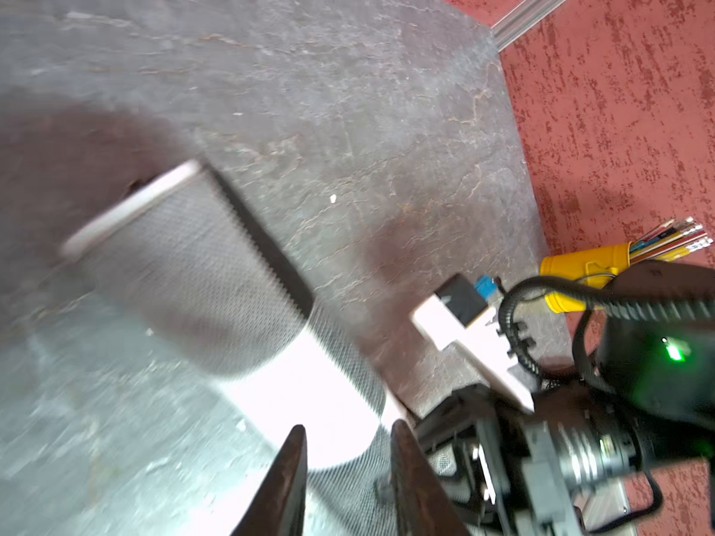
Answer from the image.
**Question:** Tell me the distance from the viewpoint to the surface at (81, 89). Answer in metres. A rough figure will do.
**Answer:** Roughly 0.17 m from the viewpoint.

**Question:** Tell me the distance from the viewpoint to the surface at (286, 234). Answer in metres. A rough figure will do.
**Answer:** Roughly 0.24 m from the viewpoint.

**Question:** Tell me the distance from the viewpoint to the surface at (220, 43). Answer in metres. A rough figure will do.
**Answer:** Roughly 0.23 m from the viewpoint.

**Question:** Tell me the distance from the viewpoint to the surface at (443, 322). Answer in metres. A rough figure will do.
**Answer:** Roughly 0.21 m from the viewpoint.

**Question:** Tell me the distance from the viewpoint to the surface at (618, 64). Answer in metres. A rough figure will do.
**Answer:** Roughly 0.49 m from the viewpoint.

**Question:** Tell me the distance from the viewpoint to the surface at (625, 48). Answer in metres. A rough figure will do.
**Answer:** Roughly 0.48 m from the viewpoint.

